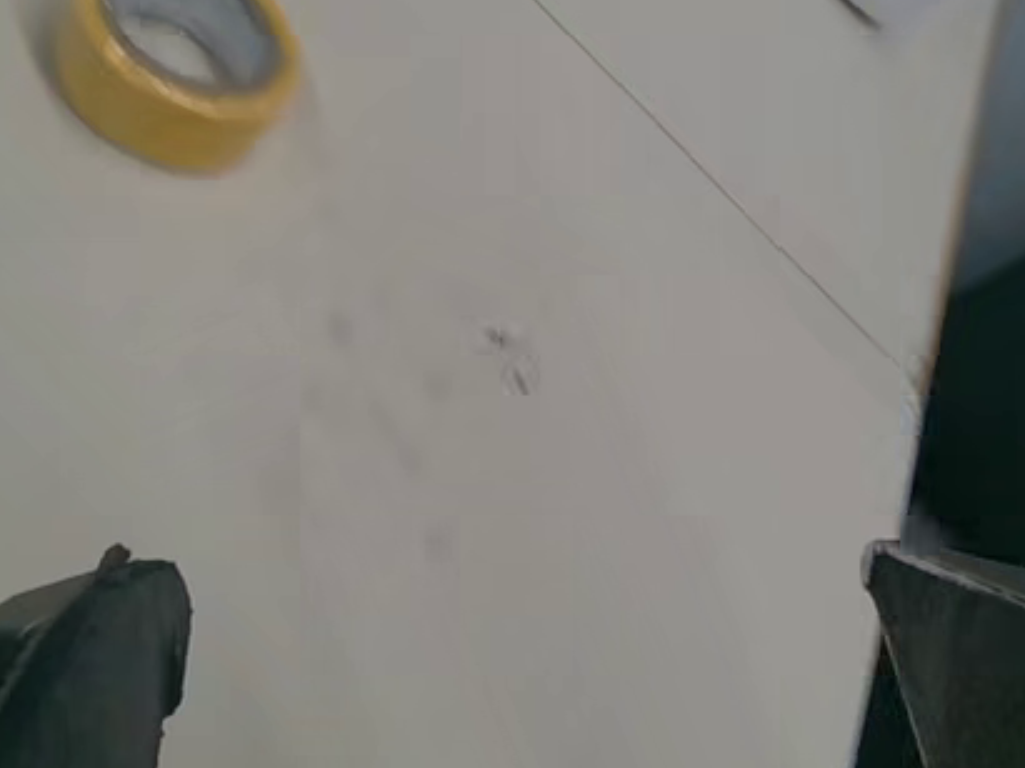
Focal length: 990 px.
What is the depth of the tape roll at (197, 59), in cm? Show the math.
True size ≈ 4.4 cm
Edge pixels: (67, 7), (290, 96)
Size in pixels = √((290 − 67)² + (96 − 7)²) = 240 px
Depth = focal length × true size / size in pixels = 990 × 4.4 / 240 = 18.1 cm
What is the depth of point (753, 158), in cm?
33.8
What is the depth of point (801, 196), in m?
0.347
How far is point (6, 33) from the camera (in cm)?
19.3
